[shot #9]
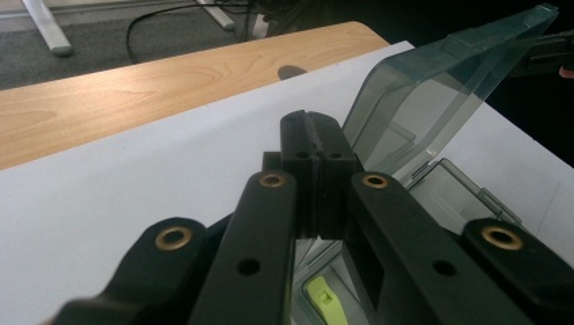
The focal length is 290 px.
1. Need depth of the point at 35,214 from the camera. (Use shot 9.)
About 18.3 cm.
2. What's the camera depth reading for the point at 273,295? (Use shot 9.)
About 4.9 cm.
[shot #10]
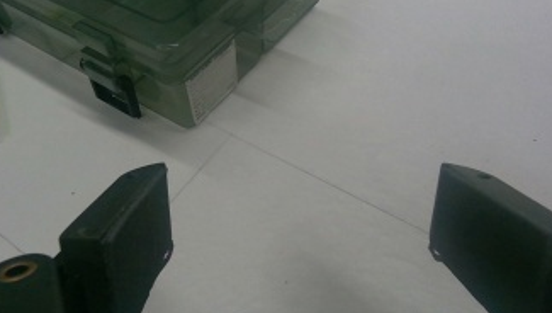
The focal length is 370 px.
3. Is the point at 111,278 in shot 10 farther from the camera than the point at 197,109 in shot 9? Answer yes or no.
No.
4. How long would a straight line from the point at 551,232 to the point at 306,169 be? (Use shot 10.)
About 10.8 cm.
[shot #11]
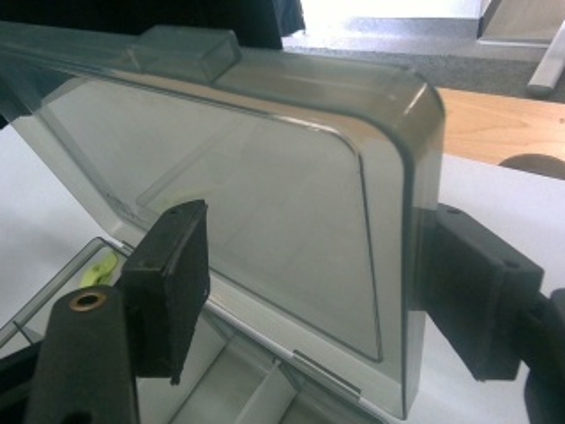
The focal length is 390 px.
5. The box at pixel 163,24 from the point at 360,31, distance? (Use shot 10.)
About 12.5 cm.
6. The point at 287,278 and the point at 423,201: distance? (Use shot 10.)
About 6.7 cm.
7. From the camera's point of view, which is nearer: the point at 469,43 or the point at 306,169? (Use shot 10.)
The point at 306,169.
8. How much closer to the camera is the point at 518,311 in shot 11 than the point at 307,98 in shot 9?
26.7 cm.
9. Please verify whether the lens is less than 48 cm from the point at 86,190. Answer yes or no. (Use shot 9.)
Yes.
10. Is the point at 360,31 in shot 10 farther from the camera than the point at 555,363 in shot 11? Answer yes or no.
Yes.
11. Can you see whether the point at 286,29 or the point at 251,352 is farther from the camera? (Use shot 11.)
The point at 286,29.
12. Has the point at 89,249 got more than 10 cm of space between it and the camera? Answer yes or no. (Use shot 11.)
Yes.
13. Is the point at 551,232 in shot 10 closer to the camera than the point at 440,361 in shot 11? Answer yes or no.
Yes.
